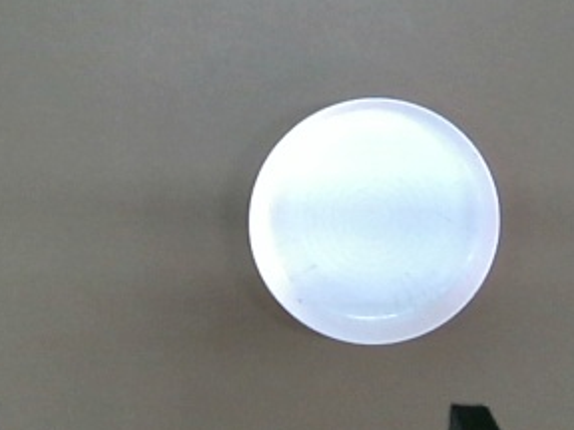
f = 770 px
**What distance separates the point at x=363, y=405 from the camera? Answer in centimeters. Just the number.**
62.1

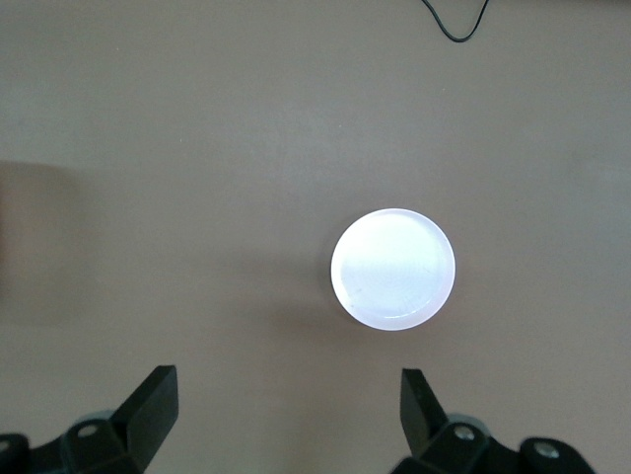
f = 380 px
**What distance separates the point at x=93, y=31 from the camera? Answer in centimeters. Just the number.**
56.4

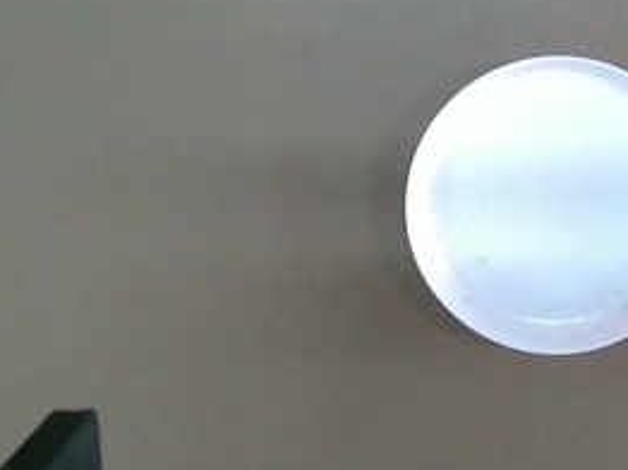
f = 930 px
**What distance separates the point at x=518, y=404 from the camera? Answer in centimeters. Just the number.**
60.8

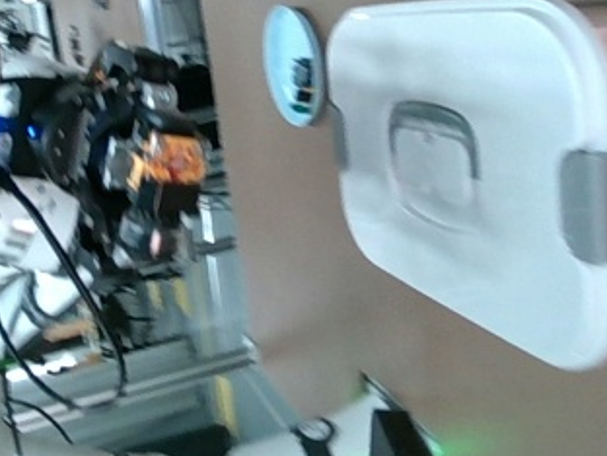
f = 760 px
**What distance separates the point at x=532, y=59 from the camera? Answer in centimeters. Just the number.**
46.1

